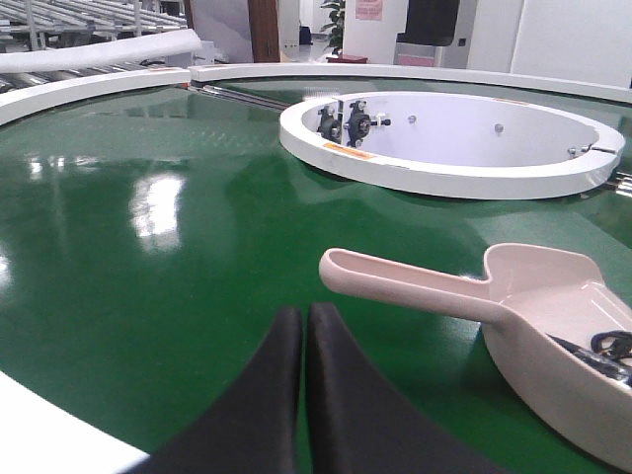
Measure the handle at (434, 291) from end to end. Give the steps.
Actual size ≈ 12.1 cm
Opposite edges: (319, 266), (507, 308)
Size in pixels = √((507 − 319)² + (308 − 266)²) = 193 px
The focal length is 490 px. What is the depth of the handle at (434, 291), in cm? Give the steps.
Distance from the camera = focal length × actual size / size in pixels = 490 × 12.1 / 193 = 30.7 cm
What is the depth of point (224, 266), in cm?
46.3
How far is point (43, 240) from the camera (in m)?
0.494
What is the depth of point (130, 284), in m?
0.428
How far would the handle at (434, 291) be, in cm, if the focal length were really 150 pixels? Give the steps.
Distance from the camera = focal length × actual size / size in pixels = 150 × 12.1 / 193 = 9.4 cm
